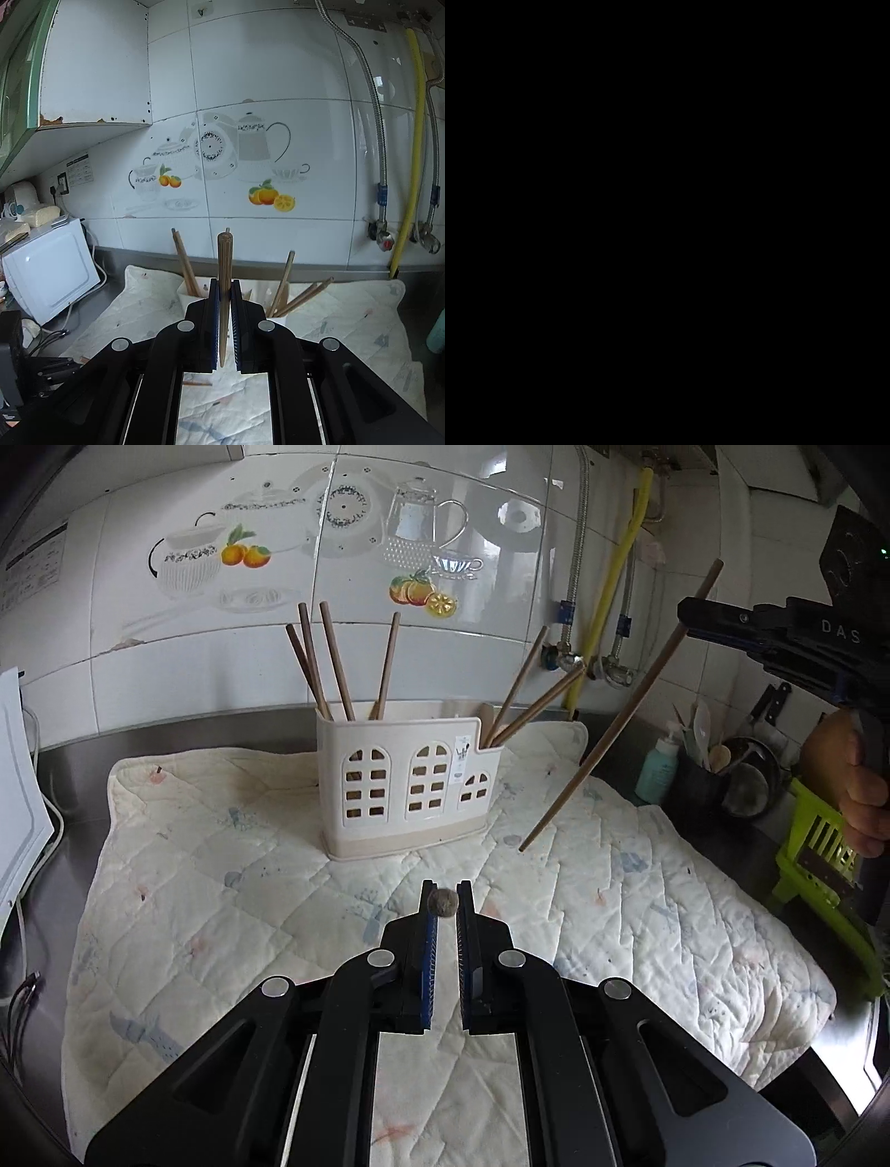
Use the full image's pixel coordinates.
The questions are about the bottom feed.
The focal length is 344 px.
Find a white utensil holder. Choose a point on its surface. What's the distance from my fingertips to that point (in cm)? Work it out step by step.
Where the fingertips would meet: at (448, 893), depth ≈ 13.1 cm
White utensil holder: at (400, 790), depth ≈ 32.0 cm
Forward = object depth - fingertip depth = 32.0 - 13.1 = 18.9 cm
Right of the fingertips ≈ -4.4 cm
Down from the fingertips ≈ -4.8 cm
Total distance = sqrt(forward^2 + right^2 + down^2) = sqrt(18.9^2 + (-4.4)^2 + (-4.8)^2) = 20.0 cm
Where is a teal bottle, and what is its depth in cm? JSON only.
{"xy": [658, 773], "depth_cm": 54.5}
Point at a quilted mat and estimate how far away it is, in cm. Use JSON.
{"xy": [222, 889], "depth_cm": 25.9}
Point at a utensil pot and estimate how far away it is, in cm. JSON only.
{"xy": [706, 784], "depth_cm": 47.0}
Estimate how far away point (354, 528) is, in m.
0.32
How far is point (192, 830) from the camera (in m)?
0.32
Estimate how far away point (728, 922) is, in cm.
29.0
